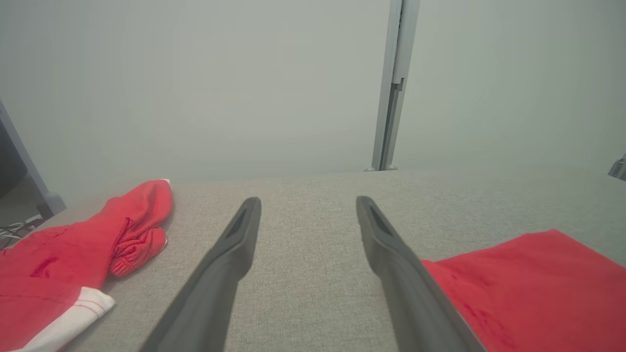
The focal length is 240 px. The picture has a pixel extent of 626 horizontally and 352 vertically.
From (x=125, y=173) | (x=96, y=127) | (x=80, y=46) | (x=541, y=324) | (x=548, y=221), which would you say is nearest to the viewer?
(x=541, y=324)

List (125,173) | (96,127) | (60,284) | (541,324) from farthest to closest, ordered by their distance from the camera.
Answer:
1. (125,173)
2. (96,127)
3. (60,284)
4. (541,324)

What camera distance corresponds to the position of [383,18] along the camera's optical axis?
0.58 m

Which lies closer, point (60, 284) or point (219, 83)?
point (60, 284)

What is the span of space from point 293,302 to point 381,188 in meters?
0.24

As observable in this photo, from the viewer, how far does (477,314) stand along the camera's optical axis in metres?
0.17

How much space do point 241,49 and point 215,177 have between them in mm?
351

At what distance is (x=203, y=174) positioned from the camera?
2.298ft

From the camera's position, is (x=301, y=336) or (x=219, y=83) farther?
(x=219, y=83)

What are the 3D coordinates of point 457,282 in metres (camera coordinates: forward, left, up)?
(0.196, -0.120, -0.079)

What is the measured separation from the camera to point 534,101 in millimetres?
718

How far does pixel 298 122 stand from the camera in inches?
26.40

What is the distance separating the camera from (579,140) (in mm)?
804

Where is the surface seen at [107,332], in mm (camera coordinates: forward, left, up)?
(187, 166, -118)

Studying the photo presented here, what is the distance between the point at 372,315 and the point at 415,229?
12.6 cm

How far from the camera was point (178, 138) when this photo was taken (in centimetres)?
64.5

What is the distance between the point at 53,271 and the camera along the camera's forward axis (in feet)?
0.68

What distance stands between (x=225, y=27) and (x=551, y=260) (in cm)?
68.3

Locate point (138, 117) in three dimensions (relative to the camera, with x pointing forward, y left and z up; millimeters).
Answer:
(606, 444, 180)

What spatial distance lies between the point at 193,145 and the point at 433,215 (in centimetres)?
61.3

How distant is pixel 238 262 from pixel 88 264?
0.762 ft

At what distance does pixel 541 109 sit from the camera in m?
0.73
